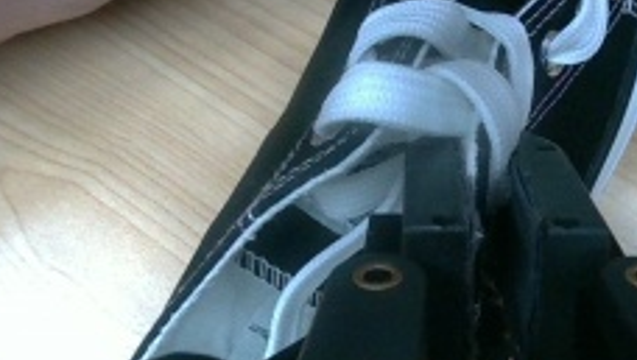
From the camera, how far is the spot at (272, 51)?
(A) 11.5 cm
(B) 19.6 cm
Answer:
(B)
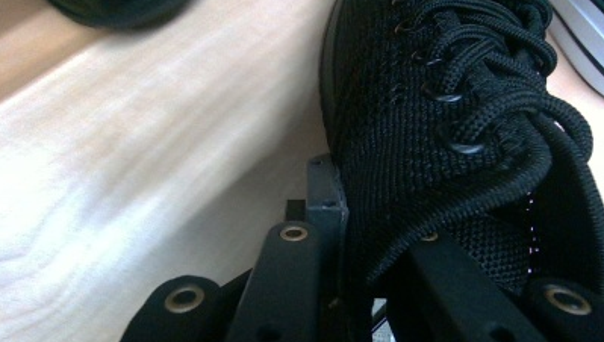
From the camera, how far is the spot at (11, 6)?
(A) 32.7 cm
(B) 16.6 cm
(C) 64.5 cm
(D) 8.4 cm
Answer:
(B)
